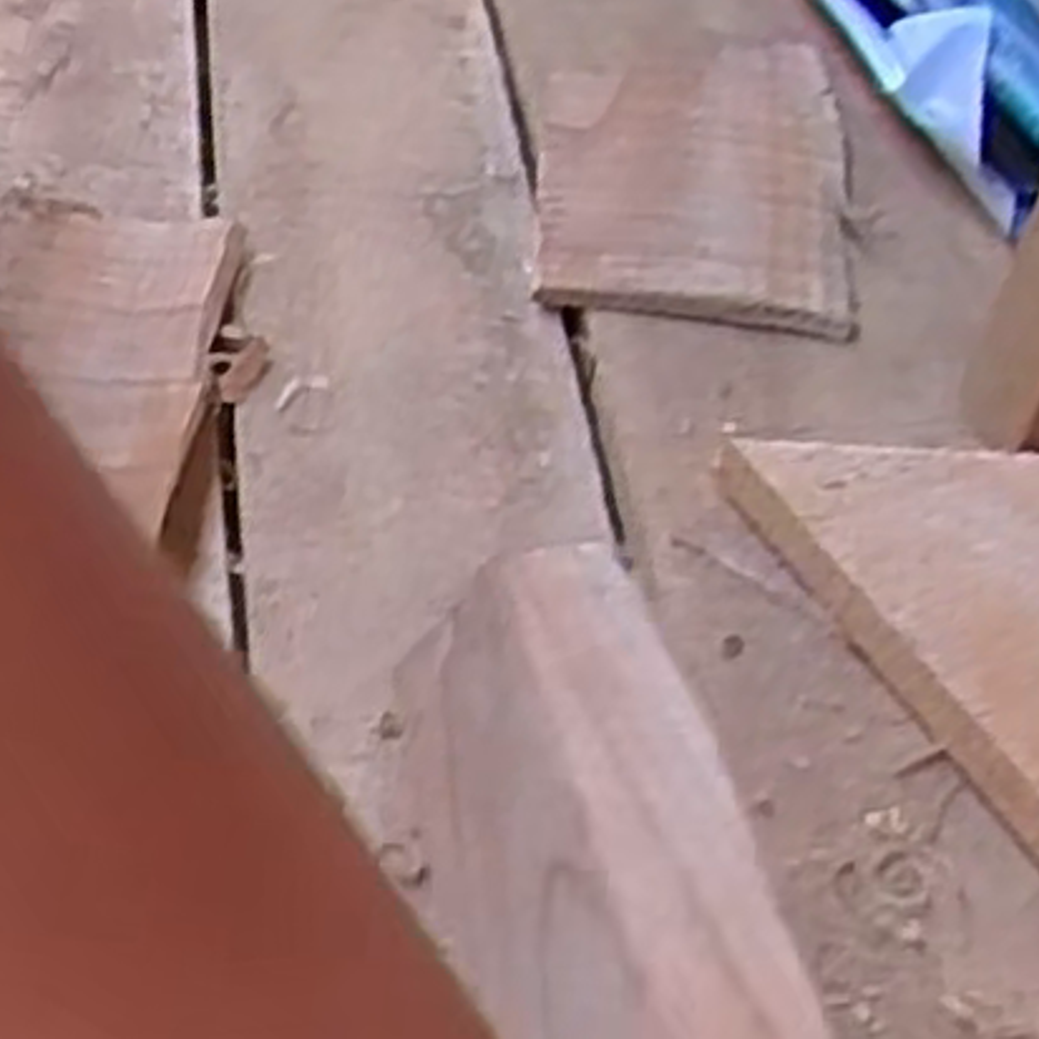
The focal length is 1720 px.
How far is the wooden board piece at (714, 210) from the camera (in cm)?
48.2
